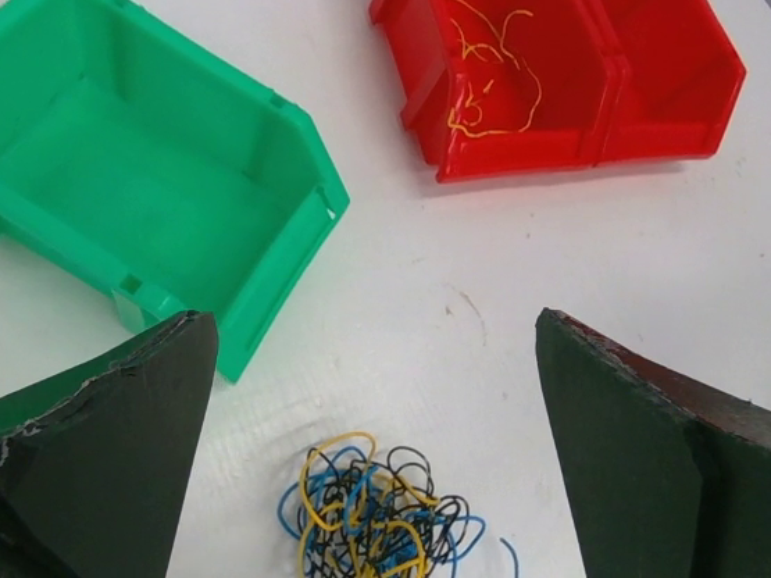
[INFO] fingertips → the red double bin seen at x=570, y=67: 31.9 cm
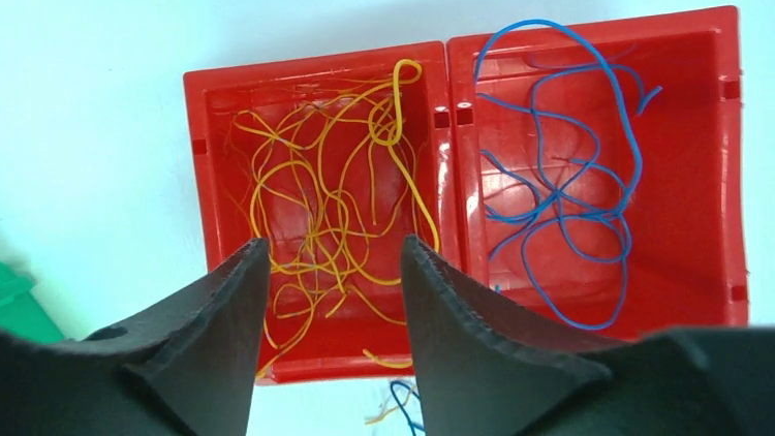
[INFO] fingertips → the two-part red bin seen at x=679, y=48: 17.8 cm
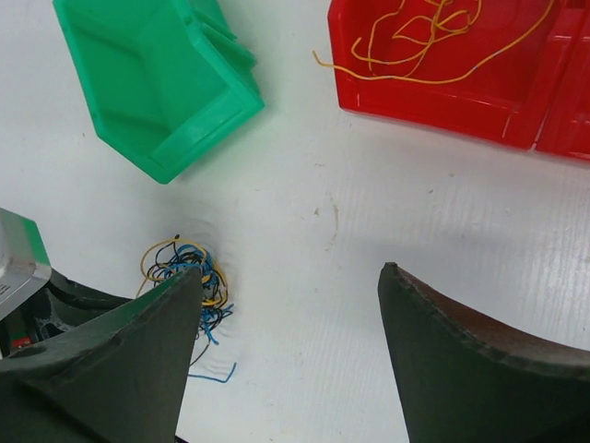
[INFO] fingertips → the green bin seen at x=164, y=64: 31.7 cm
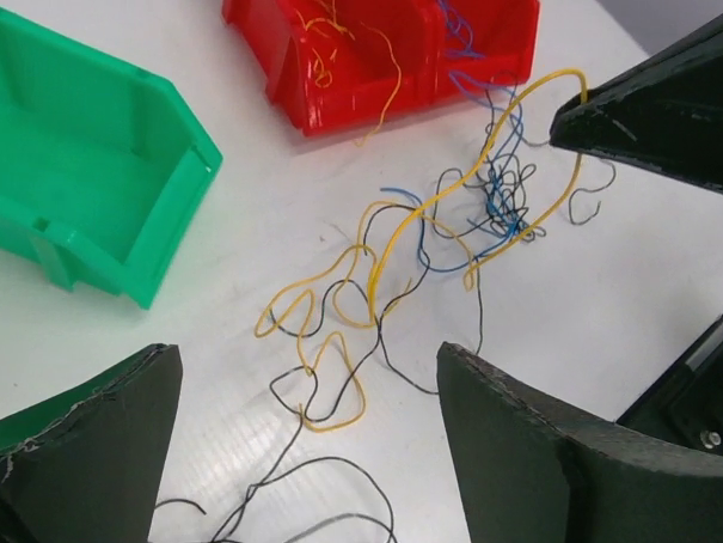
[INFO] fingertips → the green bin seen at x=25, y=144: 30.2 cm
